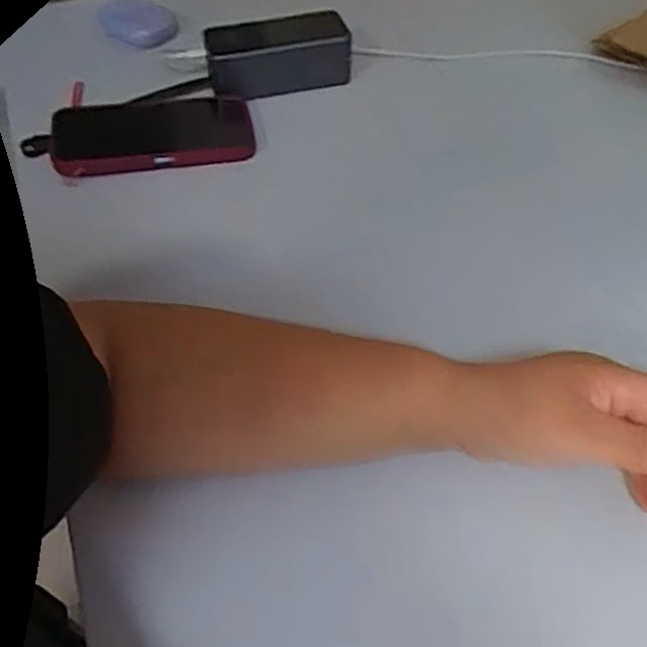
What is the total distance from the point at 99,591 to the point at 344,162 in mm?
467

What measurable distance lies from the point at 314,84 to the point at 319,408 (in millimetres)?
417

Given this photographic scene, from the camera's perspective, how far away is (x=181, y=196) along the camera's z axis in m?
0.615

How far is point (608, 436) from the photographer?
35.7cm

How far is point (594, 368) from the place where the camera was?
363 mm

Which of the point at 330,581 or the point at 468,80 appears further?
the point at 468,80

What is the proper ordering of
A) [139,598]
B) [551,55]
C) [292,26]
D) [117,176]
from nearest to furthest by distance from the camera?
1. [139,598]
2. [117,176]
3. [292,26]
4. [551,55]

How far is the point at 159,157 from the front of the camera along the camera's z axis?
1.961 ft

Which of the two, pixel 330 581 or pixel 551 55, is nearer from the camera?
pixel 330 581

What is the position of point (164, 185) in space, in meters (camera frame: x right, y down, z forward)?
(-0.140, -0.122, 0.609)

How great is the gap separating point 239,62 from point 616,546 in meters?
0.530

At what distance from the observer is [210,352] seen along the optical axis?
0.387 meters

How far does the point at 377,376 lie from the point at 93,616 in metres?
0.194

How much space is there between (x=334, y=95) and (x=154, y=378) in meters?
0.417

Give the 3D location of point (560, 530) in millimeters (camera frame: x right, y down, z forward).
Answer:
(127, 111, 369)

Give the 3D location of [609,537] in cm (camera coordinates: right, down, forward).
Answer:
(15.4, 11.5, 37.1)

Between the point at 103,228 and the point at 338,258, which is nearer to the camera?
the point at 103,228

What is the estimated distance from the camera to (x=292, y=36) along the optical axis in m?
0.661

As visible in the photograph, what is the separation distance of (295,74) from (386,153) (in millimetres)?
118

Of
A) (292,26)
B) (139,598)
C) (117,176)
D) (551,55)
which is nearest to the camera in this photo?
(139,598)

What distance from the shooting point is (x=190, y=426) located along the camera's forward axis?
38.0 cm

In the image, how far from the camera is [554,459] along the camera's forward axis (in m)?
0.364

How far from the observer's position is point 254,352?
1.279 ft
